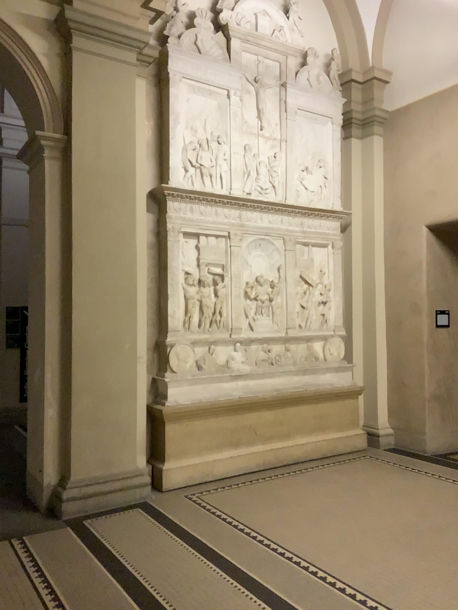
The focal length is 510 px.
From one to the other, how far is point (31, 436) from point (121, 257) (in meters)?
1.73

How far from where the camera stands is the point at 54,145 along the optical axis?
4.41 metres

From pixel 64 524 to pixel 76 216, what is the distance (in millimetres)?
2499

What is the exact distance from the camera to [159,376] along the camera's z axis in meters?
4.93

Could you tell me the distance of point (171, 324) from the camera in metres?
4.96

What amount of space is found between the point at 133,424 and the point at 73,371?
0.73m

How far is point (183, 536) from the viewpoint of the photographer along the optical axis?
369cm

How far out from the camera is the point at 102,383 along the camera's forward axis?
445cm

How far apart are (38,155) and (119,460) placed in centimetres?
277

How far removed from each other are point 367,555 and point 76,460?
241cm

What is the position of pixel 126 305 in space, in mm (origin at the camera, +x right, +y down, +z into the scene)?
(-919, 60, 4613)

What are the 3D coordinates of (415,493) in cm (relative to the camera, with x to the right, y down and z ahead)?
(166, 173, 453)

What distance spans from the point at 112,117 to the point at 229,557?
3712 millimetres

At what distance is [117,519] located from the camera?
158 inches

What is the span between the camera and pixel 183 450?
16.1 feet

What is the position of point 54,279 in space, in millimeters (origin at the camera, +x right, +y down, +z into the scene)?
(-1503, -170, 4426)

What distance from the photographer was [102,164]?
4508mm

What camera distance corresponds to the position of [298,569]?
10.6 feet
